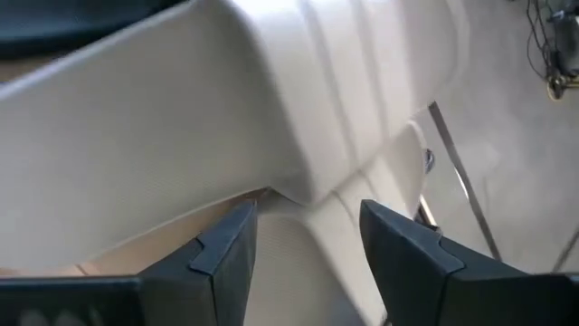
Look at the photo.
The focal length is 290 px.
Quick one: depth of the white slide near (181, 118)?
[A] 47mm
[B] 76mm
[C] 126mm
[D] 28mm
[C]

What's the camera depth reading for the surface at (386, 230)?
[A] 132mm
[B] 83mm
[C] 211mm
[B]

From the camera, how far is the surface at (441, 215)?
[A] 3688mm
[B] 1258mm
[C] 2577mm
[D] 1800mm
[D]

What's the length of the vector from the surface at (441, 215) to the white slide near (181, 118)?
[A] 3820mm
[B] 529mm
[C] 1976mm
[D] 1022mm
[C]

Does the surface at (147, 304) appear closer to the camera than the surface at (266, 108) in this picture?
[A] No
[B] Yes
[B]

